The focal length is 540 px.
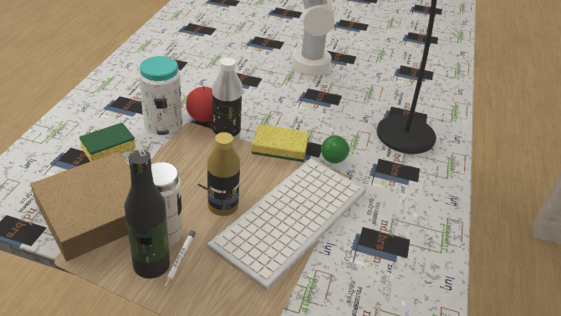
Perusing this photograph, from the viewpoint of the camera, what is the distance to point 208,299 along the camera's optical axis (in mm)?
842

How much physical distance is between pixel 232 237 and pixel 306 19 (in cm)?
59.3

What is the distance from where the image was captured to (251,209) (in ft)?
3.198

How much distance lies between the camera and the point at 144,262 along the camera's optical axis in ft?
2.736

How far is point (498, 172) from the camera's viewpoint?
102.26 inches

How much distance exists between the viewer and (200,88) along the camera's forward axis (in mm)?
1155

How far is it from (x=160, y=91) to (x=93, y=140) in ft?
0.547

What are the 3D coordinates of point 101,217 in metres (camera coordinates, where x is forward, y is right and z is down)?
(0.884, -0.296, 0.099)

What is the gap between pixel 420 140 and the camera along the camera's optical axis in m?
1.162

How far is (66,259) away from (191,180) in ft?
0.899

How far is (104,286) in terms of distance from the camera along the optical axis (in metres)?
0.843

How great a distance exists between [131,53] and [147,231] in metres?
0.732

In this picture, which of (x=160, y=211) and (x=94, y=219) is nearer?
(x=160, y=211)

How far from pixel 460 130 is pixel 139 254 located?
767mm

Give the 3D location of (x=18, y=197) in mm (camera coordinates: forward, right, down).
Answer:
(969, -479, 73)

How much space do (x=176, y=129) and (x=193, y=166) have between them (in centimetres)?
11.6

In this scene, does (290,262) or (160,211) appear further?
(290,262)

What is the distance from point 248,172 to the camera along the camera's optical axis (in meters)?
1.069

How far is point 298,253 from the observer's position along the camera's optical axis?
35.73 inches

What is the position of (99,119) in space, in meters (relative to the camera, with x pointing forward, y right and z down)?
(1.160, -0.397, -0.083)
